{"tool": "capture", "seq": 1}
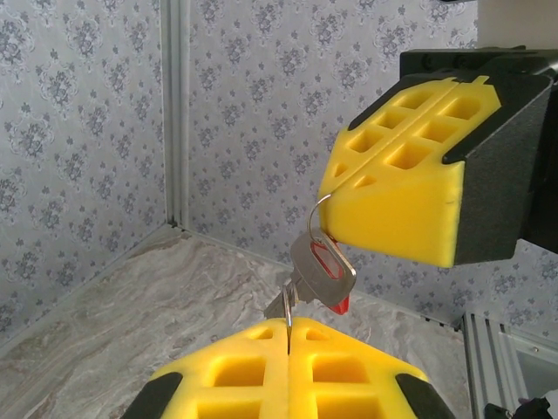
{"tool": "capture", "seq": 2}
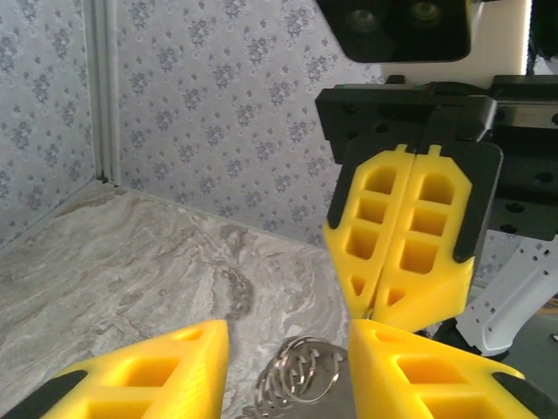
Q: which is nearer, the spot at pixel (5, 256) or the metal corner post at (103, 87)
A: spot at pixel (5, 256)
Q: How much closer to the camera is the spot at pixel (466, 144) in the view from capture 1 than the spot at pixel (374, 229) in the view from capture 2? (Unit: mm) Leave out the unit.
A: 27
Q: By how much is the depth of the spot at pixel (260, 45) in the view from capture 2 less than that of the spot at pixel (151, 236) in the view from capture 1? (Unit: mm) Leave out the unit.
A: 182
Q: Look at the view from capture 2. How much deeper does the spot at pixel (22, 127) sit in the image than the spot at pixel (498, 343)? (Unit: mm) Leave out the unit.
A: 109
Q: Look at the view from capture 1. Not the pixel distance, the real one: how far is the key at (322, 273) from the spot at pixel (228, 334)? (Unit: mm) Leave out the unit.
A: 545
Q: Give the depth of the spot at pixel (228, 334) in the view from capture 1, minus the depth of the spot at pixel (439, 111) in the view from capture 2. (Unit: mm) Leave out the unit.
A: 482
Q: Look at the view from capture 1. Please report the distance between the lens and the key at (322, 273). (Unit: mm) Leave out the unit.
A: 112
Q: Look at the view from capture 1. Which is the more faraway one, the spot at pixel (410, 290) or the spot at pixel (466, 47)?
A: spot at pixel (410, 290)
